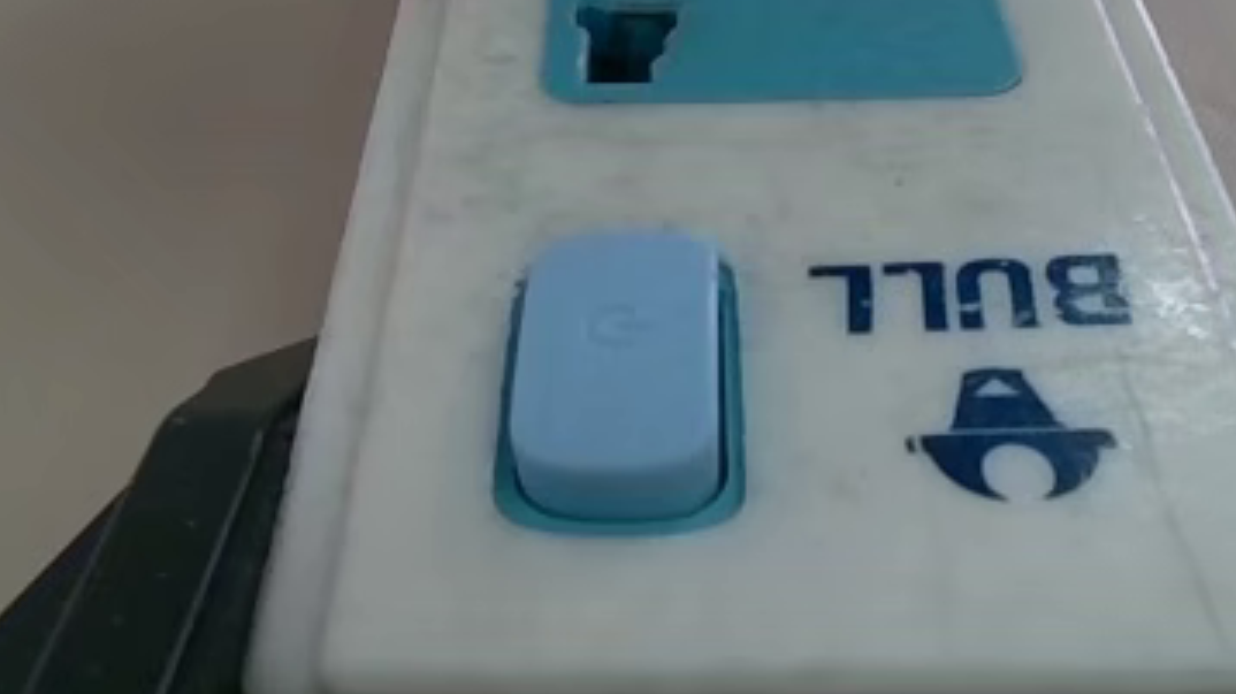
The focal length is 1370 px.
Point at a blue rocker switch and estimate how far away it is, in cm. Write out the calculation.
Location: (616, 426)
Edges: (512, 376), (719, 376)
Span in pixels = 719 - 512 = 207 px
Physical span ≈ 1.1 cm
Distance from the camera = focal length * physical span / span in pixels = 1370 * 1.1 / 207 = 7.3 cm
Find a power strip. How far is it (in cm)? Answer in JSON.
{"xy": [823, 536], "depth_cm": 6.7}
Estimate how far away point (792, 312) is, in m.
0.08
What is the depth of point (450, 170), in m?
0.09
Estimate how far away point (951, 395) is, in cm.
7.3
